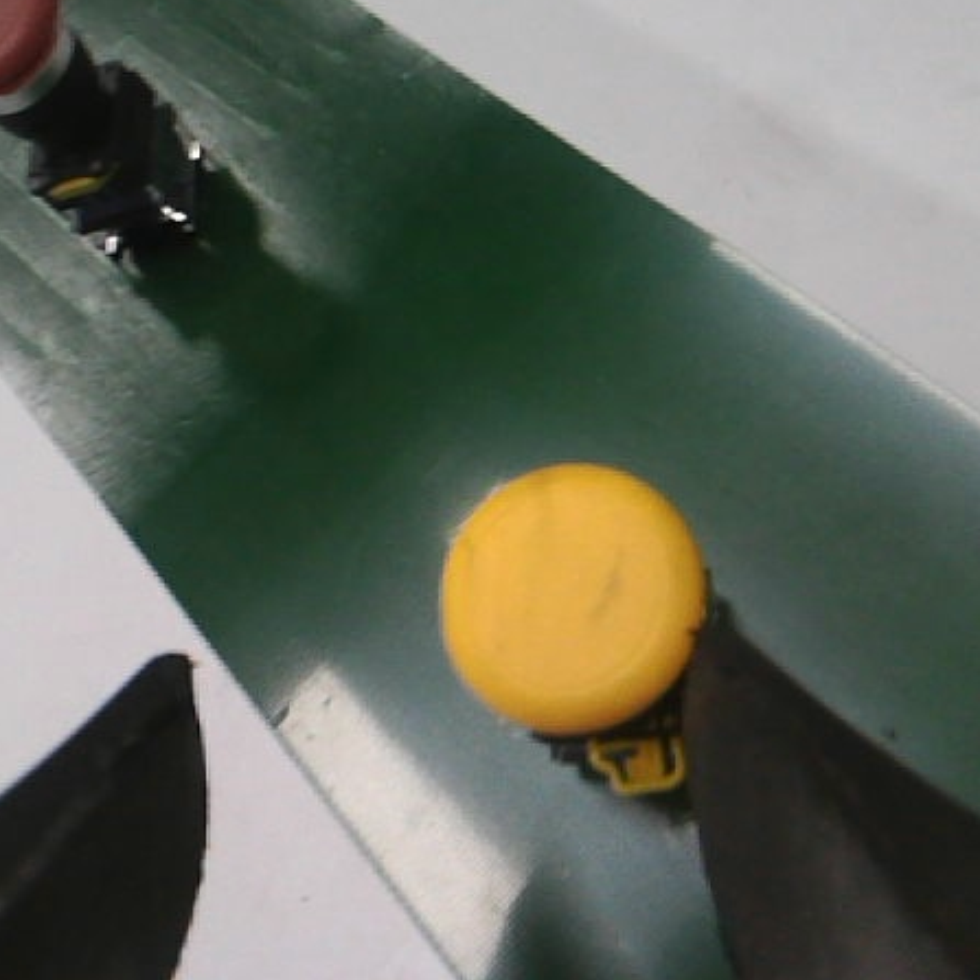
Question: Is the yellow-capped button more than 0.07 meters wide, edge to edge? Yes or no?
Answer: no

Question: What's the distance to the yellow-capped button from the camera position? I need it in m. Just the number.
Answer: 0.155

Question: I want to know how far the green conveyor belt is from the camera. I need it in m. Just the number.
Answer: 0.254

